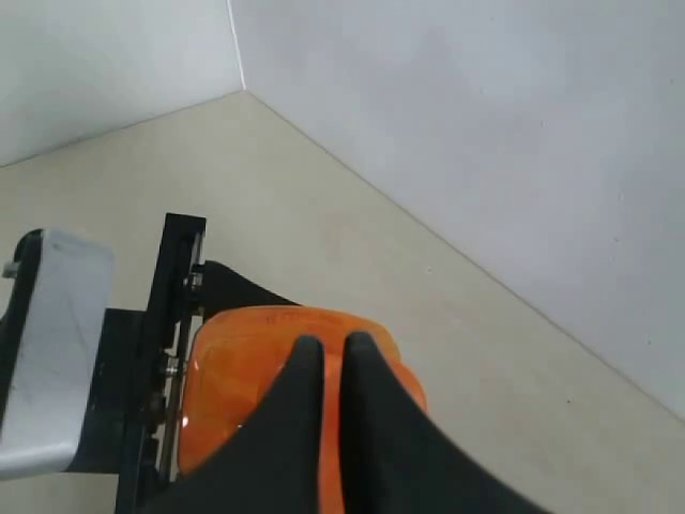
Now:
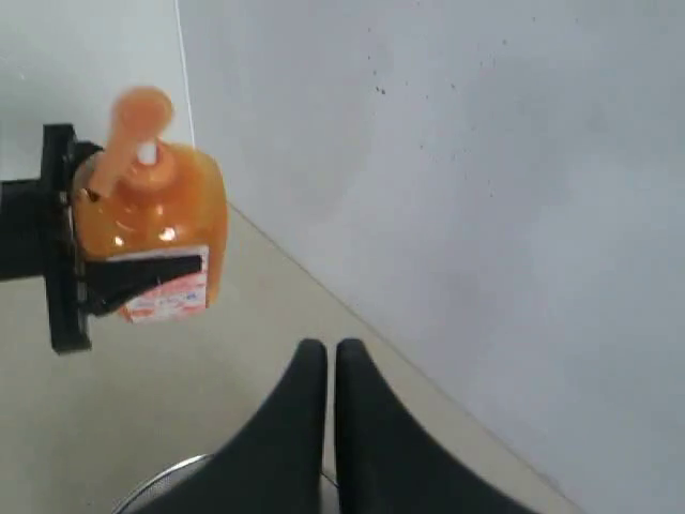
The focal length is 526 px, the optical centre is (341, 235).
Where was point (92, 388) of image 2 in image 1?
hidden
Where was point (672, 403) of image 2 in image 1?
out of view
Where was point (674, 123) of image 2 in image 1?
out of view
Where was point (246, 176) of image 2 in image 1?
[310, 66]
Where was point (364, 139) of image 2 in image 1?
out of view
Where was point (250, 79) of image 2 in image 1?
out of view
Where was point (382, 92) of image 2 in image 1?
out of view
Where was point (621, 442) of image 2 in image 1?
out of view
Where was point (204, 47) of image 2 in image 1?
out of view
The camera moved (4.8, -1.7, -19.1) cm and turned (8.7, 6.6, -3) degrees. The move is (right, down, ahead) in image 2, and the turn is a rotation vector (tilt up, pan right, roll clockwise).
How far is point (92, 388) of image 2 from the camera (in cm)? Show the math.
Same point in image 1: hidden, so can't triangulate
Depth by eye: about 61.5 cm
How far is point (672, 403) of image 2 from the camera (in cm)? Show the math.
Same point in image 1: out of view, so can't triangulate
Depth by eye: about 38.7 cm
